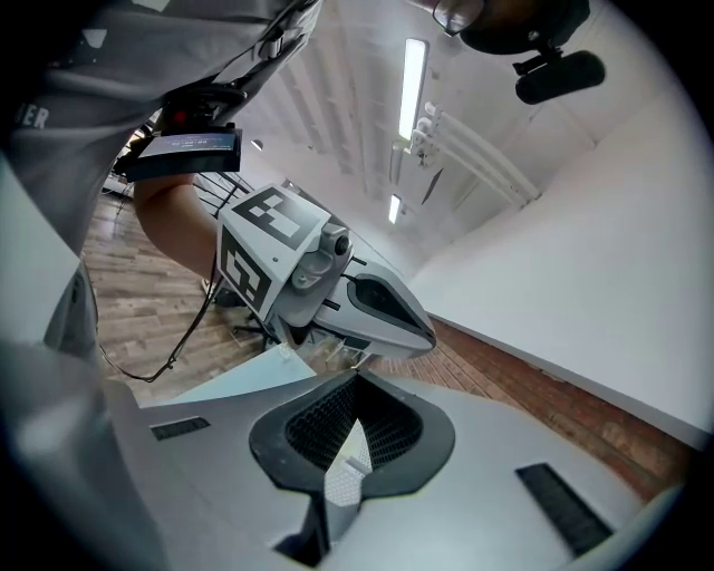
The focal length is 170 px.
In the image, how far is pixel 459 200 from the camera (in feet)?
6.999

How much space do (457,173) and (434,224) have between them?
135.9 cm

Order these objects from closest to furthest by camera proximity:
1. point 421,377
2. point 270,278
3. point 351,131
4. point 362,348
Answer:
point 270,278 → point 362,348 → point 421,377 → point 351,131

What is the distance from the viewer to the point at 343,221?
14.933 feet

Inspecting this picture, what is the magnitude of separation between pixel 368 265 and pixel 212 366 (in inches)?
58.26

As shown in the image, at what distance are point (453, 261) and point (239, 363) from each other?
2.692 meters

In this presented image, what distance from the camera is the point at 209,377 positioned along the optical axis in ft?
2.886

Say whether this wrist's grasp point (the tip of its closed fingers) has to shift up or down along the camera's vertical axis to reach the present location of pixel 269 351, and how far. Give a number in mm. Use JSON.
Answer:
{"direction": "down", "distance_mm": 206}

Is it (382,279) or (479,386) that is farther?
(479,386)

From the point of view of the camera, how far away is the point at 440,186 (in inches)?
88.21

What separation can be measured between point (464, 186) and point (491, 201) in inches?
16.40

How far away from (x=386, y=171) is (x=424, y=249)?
2.180m

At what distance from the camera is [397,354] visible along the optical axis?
13.0cm

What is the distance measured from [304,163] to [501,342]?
19.092ft

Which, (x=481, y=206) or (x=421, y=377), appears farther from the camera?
(x=481, y=206)

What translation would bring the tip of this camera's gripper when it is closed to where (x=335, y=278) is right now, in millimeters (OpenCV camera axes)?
(-11, -61, 36)

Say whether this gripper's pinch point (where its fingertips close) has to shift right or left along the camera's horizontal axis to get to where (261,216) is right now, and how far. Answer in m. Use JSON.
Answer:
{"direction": "left", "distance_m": 0.064}

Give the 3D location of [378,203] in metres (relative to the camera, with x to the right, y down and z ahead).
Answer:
(0.612, -2.336, 4.360)

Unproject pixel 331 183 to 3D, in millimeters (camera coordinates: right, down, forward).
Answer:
(-706, -3002, 4371)

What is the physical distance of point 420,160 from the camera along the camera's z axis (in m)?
1.674

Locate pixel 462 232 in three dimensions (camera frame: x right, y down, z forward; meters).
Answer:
(1.869, -0.983, 2.626)

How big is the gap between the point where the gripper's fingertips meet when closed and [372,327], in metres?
0.035

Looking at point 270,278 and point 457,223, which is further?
point 457,223

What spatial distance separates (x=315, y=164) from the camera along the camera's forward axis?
4245mm

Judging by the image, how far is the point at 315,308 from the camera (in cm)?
12.1

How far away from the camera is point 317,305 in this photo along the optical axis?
12.3cm

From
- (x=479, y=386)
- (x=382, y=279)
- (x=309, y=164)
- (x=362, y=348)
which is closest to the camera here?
(x=362, y=348)
